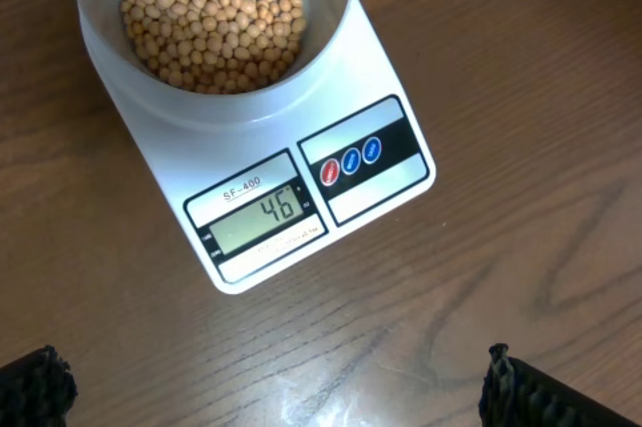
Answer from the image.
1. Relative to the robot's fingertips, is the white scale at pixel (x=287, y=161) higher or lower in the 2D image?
higher
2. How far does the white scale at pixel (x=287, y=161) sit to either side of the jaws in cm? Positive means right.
0.4
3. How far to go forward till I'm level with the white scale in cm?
16.8
